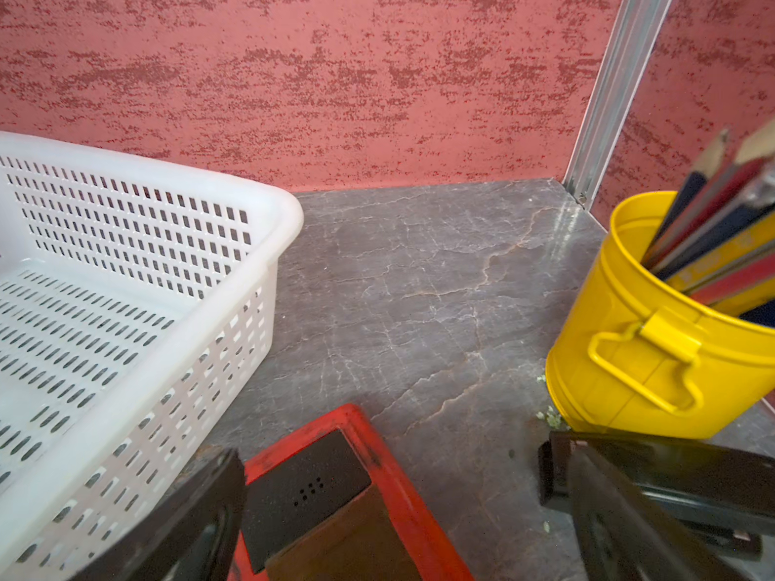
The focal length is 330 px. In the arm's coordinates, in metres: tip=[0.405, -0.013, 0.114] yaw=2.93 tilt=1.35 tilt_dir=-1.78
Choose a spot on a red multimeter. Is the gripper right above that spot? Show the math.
Red multimeter: pixel (384, 470)
Going straight down, the gripper lands at: (408, 548)
Gap right in the picture ≈ -0.012 m
Gap up in the picture ≈ 0.029 m
Picture right, in the arm's axes = (cos(yaw), sin(yaw)) = (cos(2.93), sin(2.93)) = (-0.978, 0.210)
Picture up, in the arm's axes = (-sin(yaw), cos(yaw)) = (-0.210, -0.978)
Move = gap right * picture right + gap up * picture up = -0.012 * (-0.978, 0.210) + 0.029 * (-0.210, -0.978) = (0.006, -0.031) m
New position = tip + move = (0.405, -0.013) + (0.006, -0.031) = (0.411, -0.044) m
Length of the move = sqrt(0.006^2 + (-0.031)^2) = 0.032 m
Lined up (within 0.02 m)? 0.032 >= 0.02, so no
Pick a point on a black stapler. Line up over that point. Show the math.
Black stapler: pixel (702, 481)
Going straight down, the gripper lands at: (408, 548)
Gap right in the picture ≈ 0.131 m
Gap up in the picture ≈ 0.021 m
Picture right, in the arm's axes = (cos(yaw), sin(yaw)) = (cos(2.93), sin(2.93)) = (-0.978, 0.210)
Picture up, in the arm's axes = (-sin(yaw), cos(yaw)) = (-0.210, -0.978)
Move = gap right * picture right + gap up * picture up = 0.131 * (-0.978, 0.210) + 0.021 * (-0.210, -0.978) = (-0.133, 0.007) m
New position = tip + move = (0.405, -0.013) + (-0.133, 0.007) = (0.272, -0.006) m
Length of the move = sqrt((-0.133)^2 + 0.007^2) = 0.133 m
Lined up to begin with (within 0.02 m)? 0.133 >= 0.02, so no
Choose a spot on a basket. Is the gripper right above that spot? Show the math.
Basket: pixel (262, 275)
Going straight down, the gripper lands at: (408, 548)
Gap right in the picture ≈ -0.071 m
Gap up in the picture ≈ 0.086 m
Picture right, in the arm's axes = (cos(yaw), sin(yaw)) = (cos(2.93), sin(2.93)) = (-0.978, 0.210)
Picture up, in the arm's axes = (-sin(yaw), cos(yaw)) = (-0.210, -0.978)
Move = gap right * picture right + gap up * picture up = -0.071 * (-0.978, 0.210) + 0.086 * (-0.210, -0.978) = (0.051, -0.099) m
New position = tip + move = (0.405, -0.013) + (0.051, -0.099) = (0.456, -0.112) m
Length of the move = sqrt(0.051^2 + (-0.099)^2) = 0.111 m
Lined up (within 0.02 m)? 0.111 >= 0.02, so no
